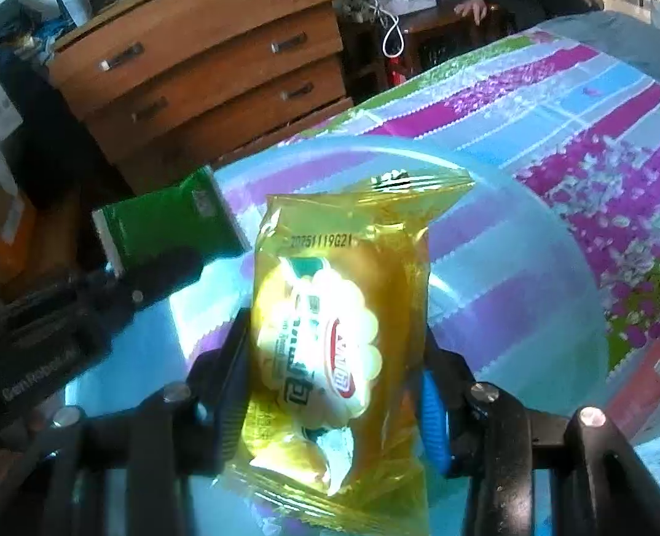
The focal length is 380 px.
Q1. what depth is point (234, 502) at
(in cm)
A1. 25.7

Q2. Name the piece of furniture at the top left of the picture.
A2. A wooden chest of drawers.

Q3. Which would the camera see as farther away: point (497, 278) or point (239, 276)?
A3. point (239, 276)

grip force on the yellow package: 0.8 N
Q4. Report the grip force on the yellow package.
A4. The grip force on the yellow package is 0.8 N.

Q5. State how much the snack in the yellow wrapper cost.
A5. Can't tell from the photo.

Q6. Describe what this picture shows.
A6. A black gripper holds a yellow packaged snack above a clear round plate on a colorful patterned tablecloth, with a green packet to the left and a wooden chest of drawers behind.

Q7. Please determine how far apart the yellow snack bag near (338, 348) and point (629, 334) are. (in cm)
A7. 33.2

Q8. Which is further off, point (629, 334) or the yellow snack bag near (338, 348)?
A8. point (629, 334)

